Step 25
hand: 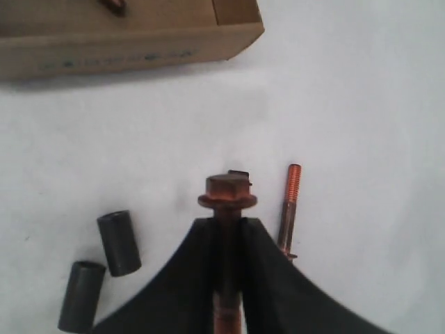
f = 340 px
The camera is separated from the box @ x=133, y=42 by 16.0 centimeters.
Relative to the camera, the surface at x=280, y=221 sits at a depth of 24.2 centimeters.
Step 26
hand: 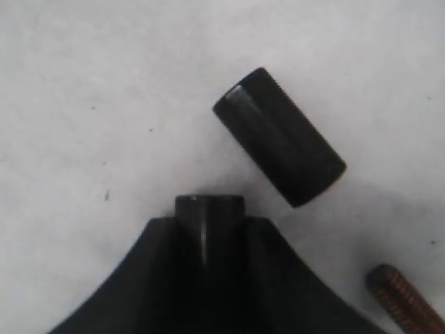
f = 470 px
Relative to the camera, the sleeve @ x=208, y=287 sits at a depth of 10.5 centimeters.
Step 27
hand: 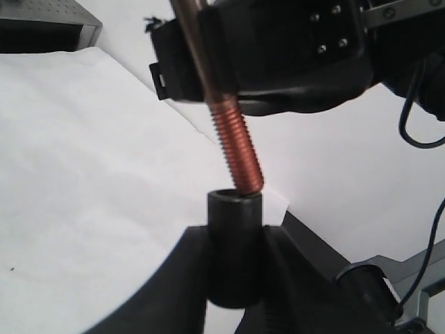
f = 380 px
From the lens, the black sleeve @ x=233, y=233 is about 11.0 centimeters away.
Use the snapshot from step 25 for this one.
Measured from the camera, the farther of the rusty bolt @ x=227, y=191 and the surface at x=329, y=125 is the surface at x=329, y=125.
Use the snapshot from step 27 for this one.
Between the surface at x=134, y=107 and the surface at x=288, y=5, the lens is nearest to the surface at x=288, y=5.
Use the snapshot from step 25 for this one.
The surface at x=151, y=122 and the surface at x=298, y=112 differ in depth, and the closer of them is the surface at x=151, y=122.
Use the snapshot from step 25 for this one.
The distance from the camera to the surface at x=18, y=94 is 18.4 centimeters.
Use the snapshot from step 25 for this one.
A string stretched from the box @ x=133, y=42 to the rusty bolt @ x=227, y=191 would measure 9.4 centimeters.
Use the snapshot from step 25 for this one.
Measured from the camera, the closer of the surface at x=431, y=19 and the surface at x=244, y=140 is the surface at x=244, y=140.
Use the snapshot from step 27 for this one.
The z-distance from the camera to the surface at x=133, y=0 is 83.5 centimeters.
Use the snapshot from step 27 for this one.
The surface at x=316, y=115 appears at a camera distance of 76.0 centimeters.
